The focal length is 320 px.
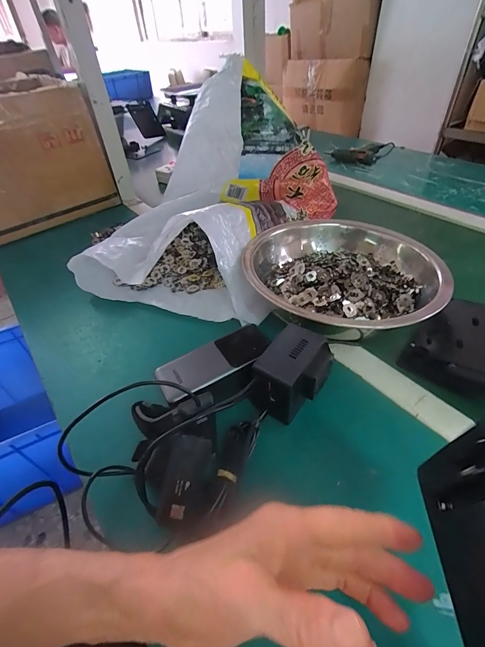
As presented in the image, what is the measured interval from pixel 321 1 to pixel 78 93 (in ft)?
7.50

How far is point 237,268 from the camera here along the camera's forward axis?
17.42 inches

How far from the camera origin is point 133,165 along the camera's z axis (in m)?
1.23

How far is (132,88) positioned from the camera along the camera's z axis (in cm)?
188.3

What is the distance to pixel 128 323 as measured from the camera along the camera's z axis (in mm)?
479

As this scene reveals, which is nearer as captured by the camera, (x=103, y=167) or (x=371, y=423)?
(x=371, y=423)

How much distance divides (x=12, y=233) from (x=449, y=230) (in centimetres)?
90.9

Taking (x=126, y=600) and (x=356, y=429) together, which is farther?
(x=356, y=429)

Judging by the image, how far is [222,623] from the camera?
15.0cm

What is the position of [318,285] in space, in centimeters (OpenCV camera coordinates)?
(9.7, -5.0, 41.5)

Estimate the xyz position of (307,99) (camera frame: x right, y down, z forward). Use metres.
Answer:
(0.471, -1.621, 2.332)

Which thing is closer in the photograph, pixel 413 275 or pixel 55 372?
pixel 55 372

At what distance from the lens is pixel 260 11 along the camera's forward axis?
0.80 meters

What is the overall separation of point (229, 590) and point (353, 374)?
0.906 feet

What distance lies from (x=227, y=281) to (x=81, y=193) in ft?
1.76

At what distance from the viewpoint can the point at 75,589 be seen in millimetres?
197

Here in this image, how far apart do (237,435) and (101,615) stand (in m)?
0.16

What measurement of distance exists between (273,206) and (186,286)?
19.7 cm

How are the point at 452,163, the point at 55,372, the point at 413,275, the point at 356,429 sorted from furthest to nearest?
the point at 452,163
the point at 413,275
the point at 55,372
the point at 356,429

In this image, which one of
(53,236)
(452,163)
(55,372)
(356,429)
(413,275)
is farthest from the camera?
(452,163)

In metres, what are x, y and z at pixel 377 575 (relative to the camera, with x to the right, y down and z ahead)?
(0.080, 0.150, 0.191)

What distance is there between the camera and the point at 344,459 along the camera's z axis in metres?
0.31

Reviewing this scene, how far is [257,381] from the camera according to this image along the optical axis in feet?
1.03
